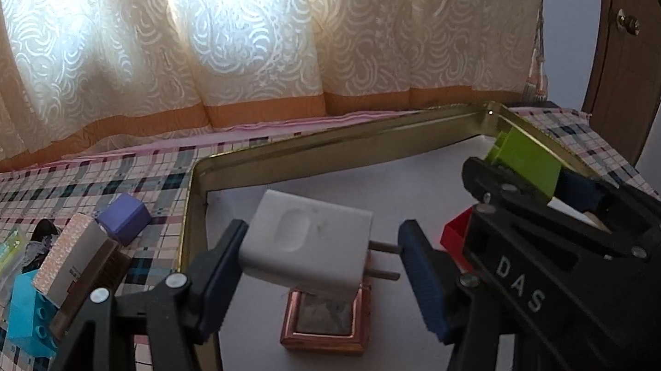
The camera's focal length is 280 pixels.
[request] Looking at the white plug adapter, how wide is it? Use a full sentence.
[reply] Measured across, the white plug adapter comes to 46 mm.
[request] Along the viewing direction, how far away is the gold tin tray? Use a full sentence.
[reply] The camera is separated from the gold tin tray by 238 mm.
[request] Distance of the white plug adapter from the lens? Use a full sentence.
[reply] The white plug adapter is at a depth of 101 mm.
